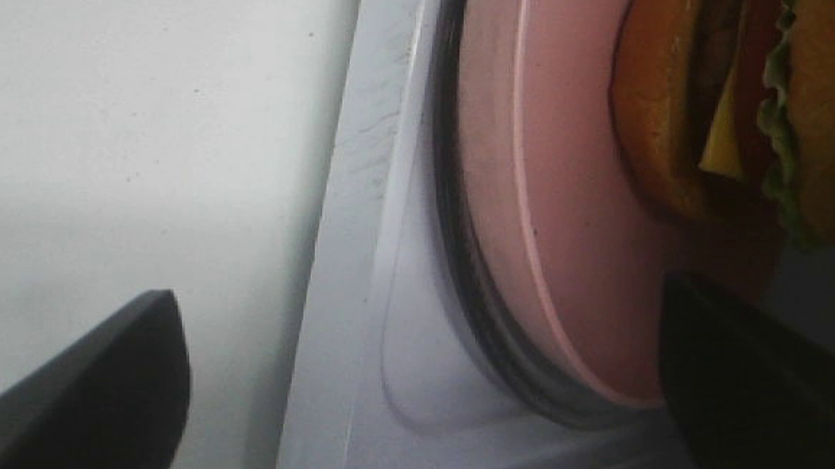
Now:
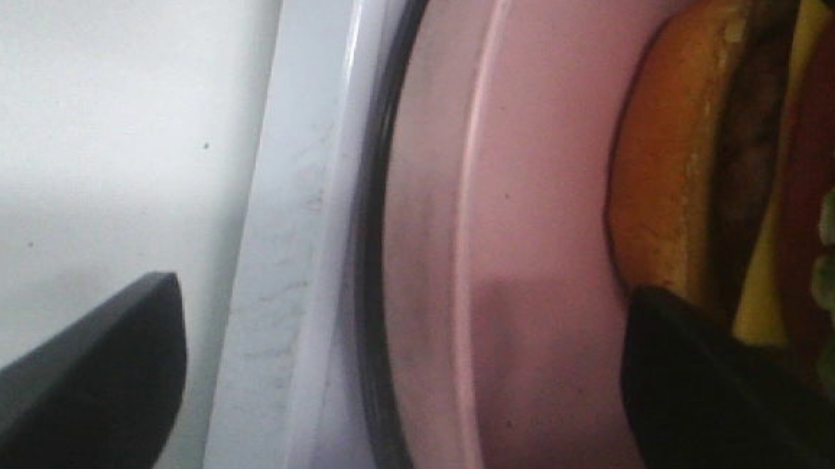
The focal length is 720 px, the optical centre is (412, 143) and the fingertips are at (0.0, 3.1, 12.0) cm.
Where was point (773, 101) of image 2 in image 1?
out of view
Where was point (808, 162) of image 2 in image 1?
[758, 33]
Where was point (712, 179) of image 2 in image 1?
[691, 57]
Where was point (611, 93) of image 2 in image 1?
[617, 1]
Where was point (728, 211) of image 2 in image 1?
[702, 79]
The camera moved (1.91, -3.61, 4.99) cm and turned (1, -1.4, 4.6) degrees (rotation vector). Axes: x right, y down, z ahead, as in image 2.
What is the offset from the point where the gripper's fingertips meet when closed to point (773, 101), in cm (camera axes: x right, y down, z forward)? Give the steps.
In image 1: out of view, so can't triangulate
Depth by eye ≈ 15.7 cm
Right of the camera = (x − centre x) × depth / focal length = (773 − 412) × 15.7 / 720 = 7.9 cm
Down from the camera = (y − centre y) × depth / focal length = (101 − 143) × 15.7 / 720 = -0.9 cm
Offset = (right, down, depth) − fingertips = (7.9, -0.9, 15.7) − (0.0, 3.1, 12.0) = (7.9, -4.0, 3.7) cm
Is that point where the fingertips would close? no
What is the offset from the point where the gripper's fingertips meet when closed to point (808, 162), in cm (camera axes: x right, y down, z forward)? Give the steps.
In image 1: (758, 33)
Lens distortion: small
Without the rotation = (758, 33) rotated by (-1, 1.4, -4.6) degrees = (769, 16)
Shift in y = 16 − 162 = -146 px
Pixels from centre = 16 − 143 = -127 px
Depth = (focal length × move down − pixels from centre × move ahead) / shift = (720 × (-3.61) − (-127) × 4.99) / (-146) = (-2599.2 − (-633.73)) / (-146) = -1965.47 / (-146) = 13.5 cm
Right of the camera = (x − centre x) × depth / focal length = (808 − 412) × 13.5 / 720 = 7.4 cm
Down from the camera = (y − centre y) × depth / focal length = (162 − 143) × 13.5 / 720 = 0.4 cm
Offset = (right, down, depth) − fingertips = (7.4, 0.4, 13.5) − (0.0, 3.1, 12.0) = (7.4, -2.7, 1.5) cm
Is that point where the fingertips would close? no
